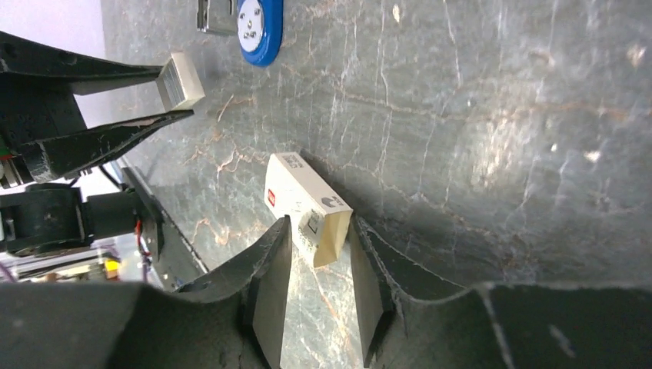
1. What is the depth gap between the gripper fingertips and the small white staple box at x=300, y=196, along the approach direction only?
0.9 cm
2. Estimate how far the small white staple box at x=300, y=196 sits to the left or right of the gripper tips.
left by 0.9 cm
